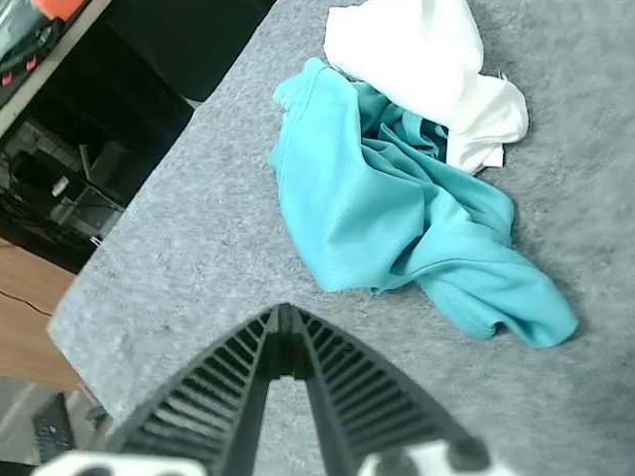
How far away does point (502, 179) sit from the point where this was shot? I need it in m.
0.284
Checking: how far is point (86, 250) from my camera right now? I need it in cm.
152.5
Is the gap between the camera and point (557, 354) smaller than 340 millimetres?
Yes
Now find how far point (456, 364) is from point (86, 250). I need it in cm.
152.5
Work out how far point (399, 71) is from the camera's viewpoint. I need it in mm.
296
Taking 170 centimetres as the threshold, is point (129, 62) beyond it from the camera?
No
